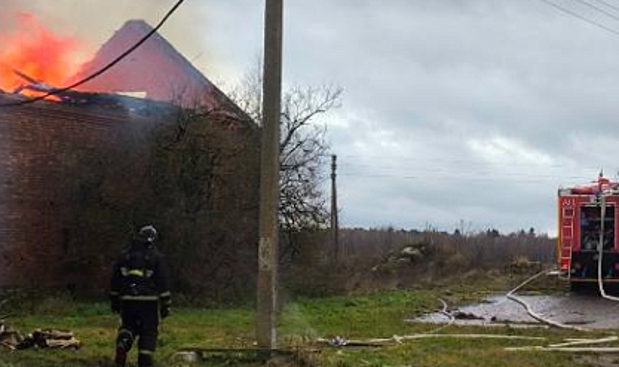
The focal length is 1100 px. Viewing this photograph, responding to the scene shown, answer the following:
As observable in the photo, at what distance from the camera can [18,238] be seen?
75.9ft

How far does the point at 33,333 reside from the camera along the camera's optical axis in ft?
48.3

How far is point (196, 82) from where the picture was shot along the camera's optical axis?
98.5ft

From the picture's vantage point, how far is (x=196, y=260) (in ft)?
78.1

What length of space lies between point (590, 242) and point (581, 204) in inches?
37.9

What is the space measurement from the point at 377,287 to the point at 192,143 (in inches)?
359

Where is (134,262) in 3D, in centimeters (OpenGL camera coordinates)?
(-201, -90, -1269)

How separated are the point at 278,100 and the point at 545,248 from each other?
1593 inches

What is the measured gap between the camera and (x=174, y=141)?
24.1m

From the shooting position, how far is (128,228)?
77.0 ft

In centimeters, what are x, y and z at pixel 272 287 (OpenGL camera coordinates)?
(-43, -121, -1286)

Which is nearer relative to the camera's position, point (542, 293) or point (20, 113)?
point (20, 113)

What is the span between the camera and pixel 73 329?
17.8 m

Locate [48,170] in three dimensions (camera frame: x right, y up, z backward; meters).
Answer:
(-5.60, 0.29, -23.65)

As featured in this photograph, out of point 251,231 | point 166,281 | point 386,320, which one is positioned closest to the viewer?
point 166,281

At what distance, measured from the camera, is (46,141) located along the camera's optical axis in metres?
23.6

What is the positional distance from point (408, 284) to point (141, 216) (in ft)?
37.9

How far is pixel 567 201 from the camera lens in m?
26.7

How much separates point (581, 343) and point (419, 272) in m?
19.8

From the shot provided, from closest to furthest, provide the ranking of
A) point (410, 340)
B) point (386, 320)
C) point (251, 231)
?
point (410, 340)
point (386, 320)
point (251, 231)

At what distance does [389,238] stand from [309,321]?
1388 inches

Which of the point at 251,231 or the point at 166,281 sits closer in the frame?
the point at 166,281
